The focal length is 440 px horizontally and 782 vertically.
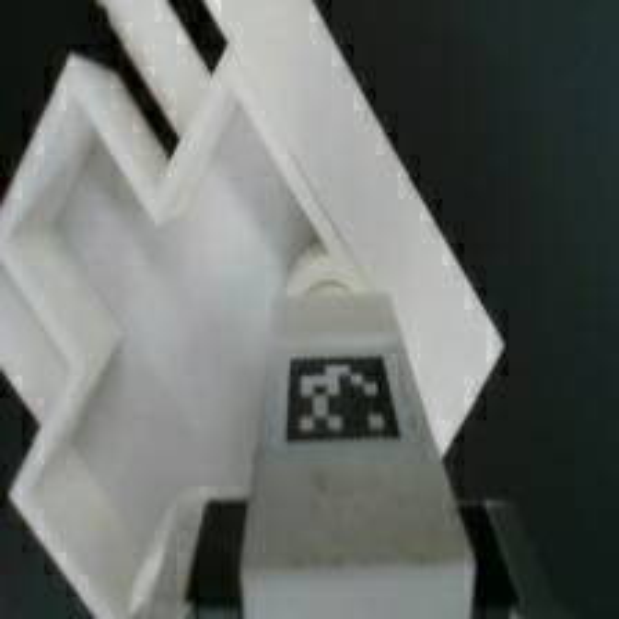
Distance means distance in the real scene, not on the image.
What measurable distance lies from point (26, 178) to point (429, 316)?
0.394 ft

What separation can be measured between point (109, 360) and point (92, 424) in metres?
0.02

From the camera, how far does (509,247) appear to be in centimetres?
15.6

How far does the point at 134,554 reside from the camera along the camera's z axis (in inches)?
6.29

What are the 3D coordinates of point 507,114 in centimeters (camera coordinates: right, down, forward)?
(6.7, -3.7, 15.1)

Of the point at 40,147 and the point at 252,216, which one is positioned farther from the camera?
the point at 252,216

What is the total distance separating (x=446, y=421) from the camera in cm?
13.3

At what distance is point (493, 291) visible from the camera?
15.7cm

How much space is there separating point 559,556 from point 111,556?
164mm

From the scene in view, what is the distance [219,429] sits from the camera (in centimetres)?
16.1

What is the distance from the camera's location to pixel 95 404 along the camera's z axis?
15.9cm

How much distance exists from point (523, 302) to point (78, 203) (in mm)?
158

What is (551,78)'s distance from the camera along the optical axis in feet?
0.49

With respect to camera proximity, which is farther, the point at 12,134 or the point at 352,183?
the point at 12,134

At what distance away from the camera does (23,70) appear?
0.484 ft

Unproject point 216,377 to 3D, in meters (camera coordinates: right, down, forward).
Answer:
(-0.035, 0.015, 0.159)

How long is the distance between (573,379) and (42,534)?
18.3 centimetres

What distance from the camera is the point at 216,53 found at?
0.15m

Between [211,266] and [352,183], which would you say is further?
[211,266]

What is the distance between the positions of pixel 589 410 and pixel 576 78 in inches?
2.66

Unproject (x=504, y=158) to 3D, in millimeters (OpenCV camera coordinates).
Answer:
(66, -29, 153)
